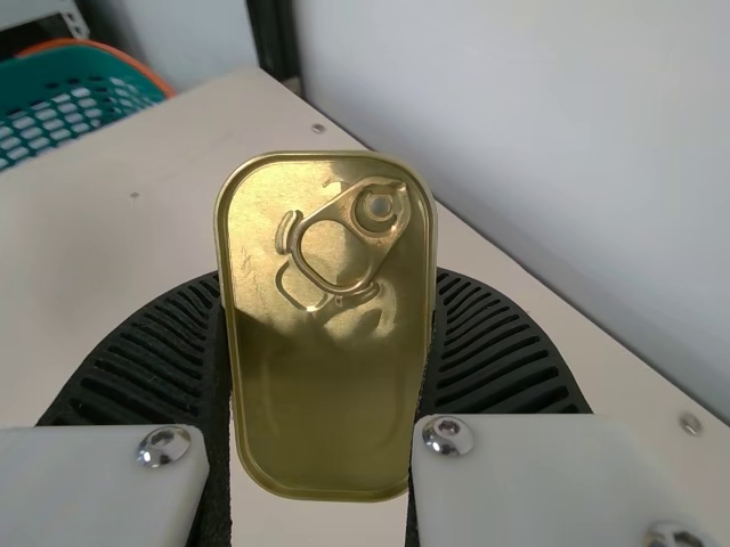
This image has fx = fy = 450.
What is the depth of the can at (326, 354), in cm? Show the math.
Physical size ≈ 8.4 cm
Edge pixels: (326, 152), (326, 499)
Size in the image = 499 − 152 = 347 px
Depth = focal length × physical size / size in the image = 450 × 8.4 / 347 = 10.9 cm
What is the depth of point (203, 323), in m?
0.10
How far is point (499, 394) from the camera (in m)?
0.08
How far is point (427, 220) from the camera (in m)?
0.10
